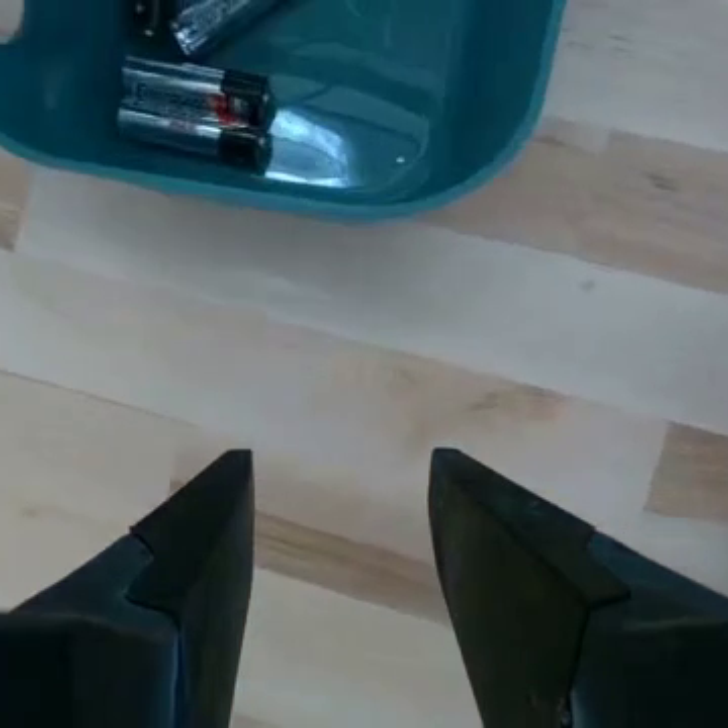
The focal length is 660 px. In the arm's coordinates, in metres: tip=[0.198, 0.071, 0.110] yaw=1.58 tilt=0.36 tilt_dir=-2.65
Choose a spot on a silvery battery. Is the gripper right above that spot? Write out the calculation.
Silvery battery: pixel (207, 31)
Spot straight below the gripper: (371, 415)
Error right in the image ≈ -0.056 m
Error up in the image ≈ 0.129 m
Image right, in the arm's axes = (cos(yaw), sin(yaw)) = (cos(1.58), sin(1.58)) = (-0.009, 1.000)
Image up, in the arm's axes = (-sin(yaw), cos(yaw)) = (-1.000, -0.009)
Move = error right * image right + error up * image up = -0.056 * (-0.009, 1.000) + 0.129 * (-1.000, -0.009) = (-0.128, -0.057) m
Goal = tip + move = (0.198, 0.071) + (-0.128, -0.057) = (0.070, 0.014) m
Distance to move = sqrt((-0.128)^2 + (-0.057)^2) = 0.140 m
Lined up (within 0.02 m)? 0.140 >= 0.02, so no
